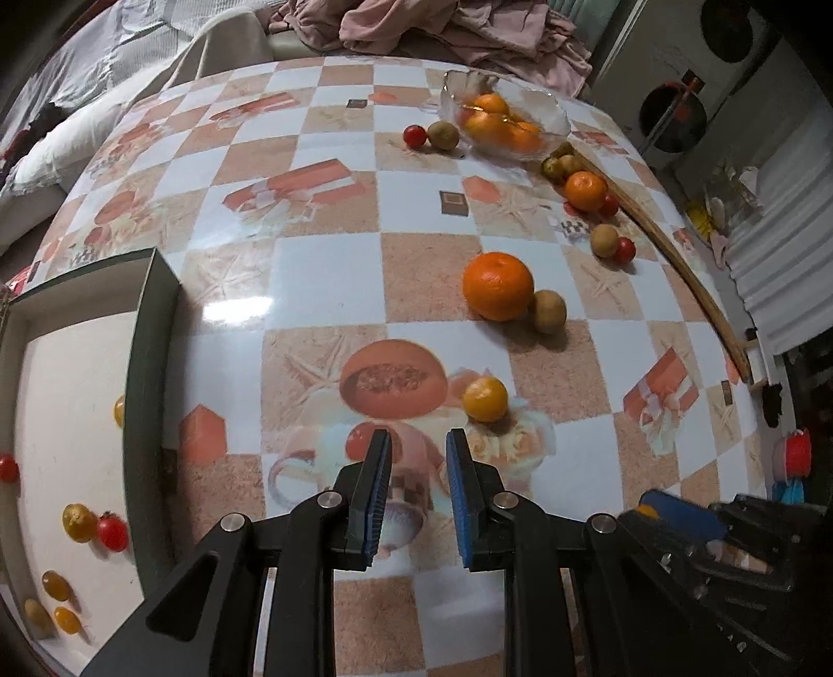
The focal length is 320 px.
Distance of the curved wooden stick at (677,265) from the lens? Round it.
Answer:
Looks like 24 cm.
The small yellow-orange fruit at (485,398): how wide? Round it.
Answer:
About 2 cm.
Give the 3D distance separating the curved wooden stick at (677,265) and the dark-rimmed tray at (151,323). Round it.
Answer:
Estimated: 42 cm.
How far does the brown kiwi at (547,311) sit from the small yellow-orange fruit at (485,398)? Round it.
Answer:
It comes to 6 cm.
